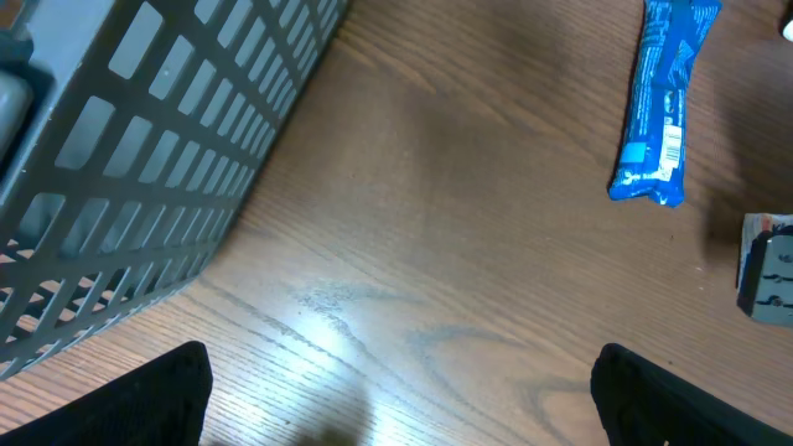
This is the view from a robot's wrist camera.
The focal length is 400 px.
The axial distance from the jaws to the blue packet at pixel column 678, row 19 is 13.0 inches.
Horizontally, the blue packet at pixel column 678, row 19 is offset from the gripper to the right.
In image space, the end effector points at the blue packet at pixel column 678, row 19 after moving up.
